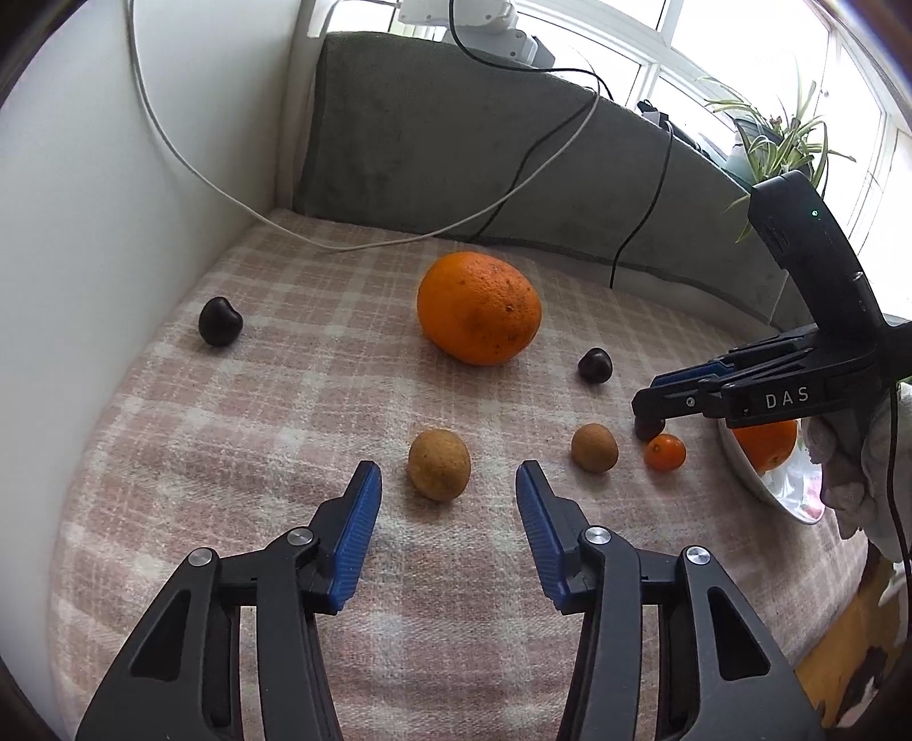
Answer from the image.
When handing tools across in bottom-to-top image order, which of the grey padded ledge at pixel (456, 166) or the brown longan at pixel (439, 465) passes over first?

The brown longan

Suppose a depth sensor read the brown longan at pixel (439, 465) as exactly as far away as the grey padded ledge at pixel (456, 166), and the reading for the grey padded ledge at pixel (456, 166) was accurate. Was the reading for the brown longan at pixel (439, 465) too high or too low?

Too high

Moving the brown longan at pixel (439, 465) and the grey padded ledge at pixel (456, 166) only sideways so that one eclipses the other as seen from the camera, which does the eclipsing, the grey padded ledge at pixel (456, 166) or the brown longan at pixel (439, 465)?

The brown longan

